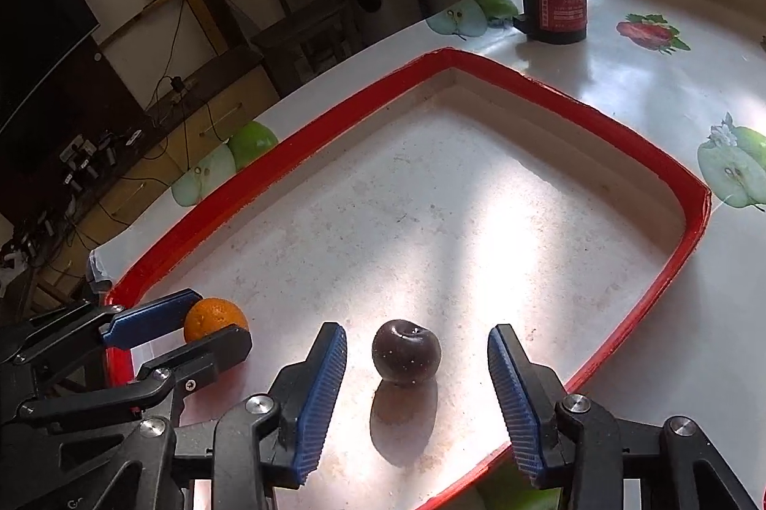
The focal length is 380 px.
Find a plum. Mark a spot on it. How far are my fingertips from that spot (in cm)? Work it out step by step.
Where the fingertips would meet: pixel (417, 339), depth ≈ 12.9 cm
Plum: pixel (405, 351), depth ≈ 13.8 cm
Ahead = object depth − fingertip depth = 13.8 − 12.9 = 0.9 cm
Right of the fingertips ≈ -0.4 cm
Down from the fingertips ≈ 0.7 cm
Distance = √(ahead² + right² + down²) = √(0.9² + (-0.4)² + 0.7²) = 1.2 cm
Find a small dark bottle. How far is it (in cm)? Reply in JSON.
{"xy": [556, 3], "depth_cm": 25.0}
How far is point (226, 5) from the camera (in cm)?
144.7
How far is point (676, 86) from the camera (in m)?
0.222
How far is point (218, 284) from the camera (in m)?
0.209
